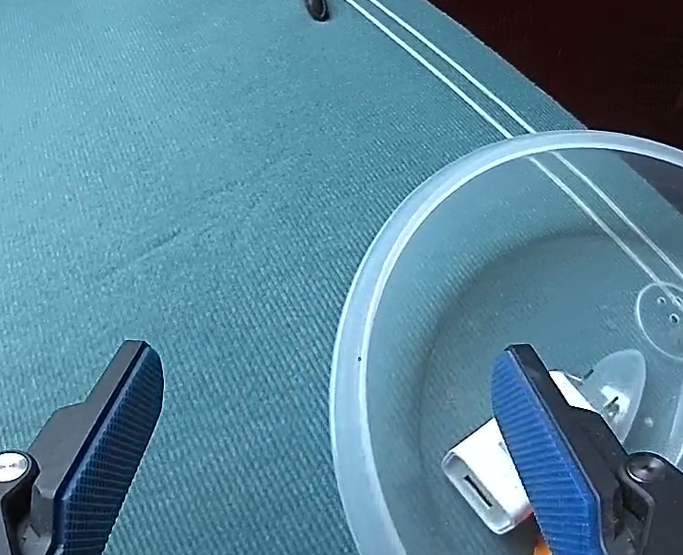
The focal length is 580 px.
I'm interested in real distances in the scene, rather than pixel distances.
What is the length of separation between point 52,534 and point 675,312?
0.751 feet

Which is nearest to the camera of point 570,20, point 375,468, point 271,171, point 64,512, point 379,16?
point 64,512

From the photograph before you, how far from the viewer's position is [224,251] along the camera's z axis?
0.21 metres

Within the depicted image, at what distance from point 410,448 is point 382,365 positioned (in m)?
0.03

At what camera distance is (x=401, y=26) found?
31.0 centimetres

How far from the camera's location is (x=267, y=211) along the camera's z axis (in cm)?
22.4

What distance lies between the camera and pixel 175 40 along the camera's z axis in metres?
0.29

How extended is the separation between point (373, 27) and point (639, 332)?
21.7 cm

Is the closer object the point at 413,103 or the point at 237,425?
the point at 237,425

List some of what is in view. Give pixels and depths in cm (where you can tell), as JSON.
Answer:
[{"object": "clear plastic bowl", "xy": [596, 162]}, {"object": "green woven tabletop", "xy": [40, 143], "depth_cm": 23.3}, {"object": "white boxy adapter", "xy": [488, 478], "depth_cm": 14.9}]

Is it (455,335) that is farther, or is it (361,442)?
(455,335)

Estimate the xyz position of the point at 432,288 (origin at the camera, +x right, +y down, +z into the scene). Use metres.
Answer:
(0.032, 0.004, 0.204)

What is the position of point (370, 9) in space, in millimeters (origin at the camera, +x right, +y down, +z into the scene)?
(18, -158, 318)

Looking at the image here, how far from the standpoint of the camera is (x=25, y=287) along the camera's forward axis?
0.19 meters

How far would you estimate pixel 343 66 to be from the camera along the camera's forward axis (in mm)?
283

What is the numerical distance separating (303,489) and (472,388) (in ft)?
0.21

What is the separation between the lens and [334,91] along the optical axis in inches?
10.66

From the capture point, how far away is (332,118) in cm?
25.9
